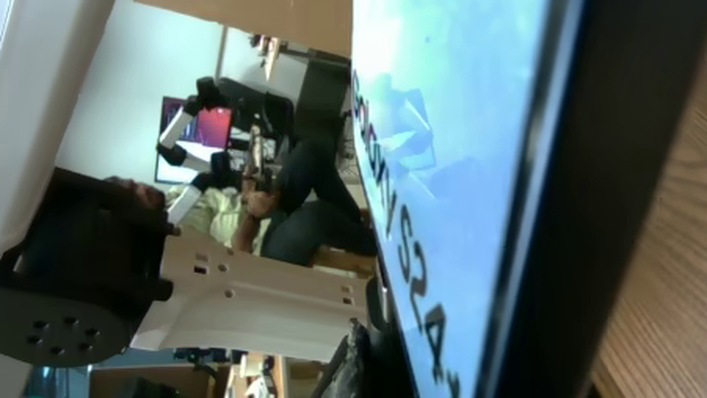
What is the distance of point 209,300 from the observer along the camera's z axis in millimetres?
320

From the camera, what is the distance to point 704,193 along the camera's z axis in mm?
343

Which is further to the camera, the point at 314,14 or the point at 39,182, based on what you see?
the point at 314,14

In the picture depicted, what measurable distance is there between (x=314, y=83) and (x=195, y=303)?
3.56 m

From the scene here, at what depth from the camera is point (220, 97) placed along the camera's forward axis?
278.2 cm

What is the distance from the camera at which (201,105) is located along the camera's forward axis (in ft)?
8.97

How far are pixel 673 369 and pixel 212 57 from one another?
12.205ft

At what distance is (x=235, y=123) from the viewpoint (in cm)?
304.3

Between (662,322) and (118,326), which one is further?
(662,322)

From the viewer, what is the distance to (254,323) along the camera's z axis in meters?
0.34

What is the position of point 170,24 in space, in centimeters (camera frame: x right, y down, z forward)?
(-125.5, -121.0, 359.2)

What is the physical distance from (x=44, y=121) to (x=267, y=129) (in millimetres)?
3120

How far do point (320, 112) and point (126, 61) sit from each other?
1343mm

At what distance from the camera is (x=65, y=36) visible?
0.675 feet

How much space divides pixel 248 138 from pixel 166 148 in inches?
20.14

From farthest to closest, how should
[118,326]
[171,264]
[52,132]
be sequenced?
1. [171,264]
2. [118,326]
3. [52,132]

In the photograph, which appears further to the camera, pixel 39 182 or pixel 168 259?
pixel 168 259

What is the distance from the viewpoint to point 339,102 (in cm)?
380.4

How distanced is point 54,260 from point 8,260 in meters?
0.02

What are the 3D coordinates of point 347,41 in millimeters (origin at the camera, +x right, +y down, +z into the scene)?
(-9, -259, 830)

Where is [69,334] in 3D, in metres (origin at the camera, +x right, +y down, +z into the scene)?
(-0.150, 0.072, 0.289)

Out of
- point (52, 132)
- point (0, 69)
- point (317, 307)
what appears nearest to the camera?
point (0, 69)

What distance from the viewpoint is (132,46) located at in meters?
3.55
